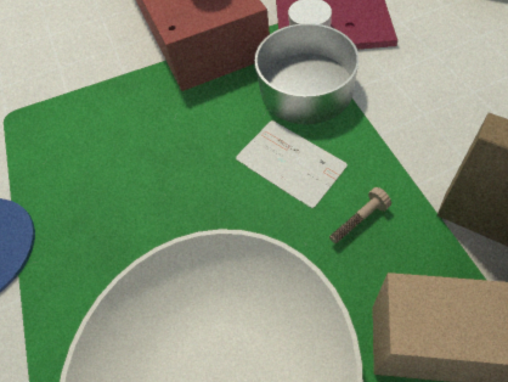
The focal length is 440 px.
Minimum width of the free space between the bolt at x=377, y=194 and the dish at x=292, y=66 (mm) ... 87mm
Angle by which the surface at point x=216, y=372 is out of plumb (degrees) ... 90°
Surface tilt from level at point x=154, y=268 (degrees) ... 63°
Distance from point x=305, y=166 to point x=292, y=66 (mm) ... 120mm
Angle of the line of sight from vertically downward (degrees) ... 30°
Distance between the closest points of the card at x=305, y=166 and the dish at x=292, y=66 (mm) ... 7mm
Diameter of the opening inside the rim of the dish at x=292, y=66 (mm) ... 92mm
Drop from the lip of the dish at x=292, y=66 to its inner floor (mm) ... 36mm
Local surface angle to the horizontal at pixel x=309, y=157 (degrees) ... 0°
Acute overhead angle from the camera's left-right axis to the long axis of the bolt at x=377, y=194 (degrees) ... 38°
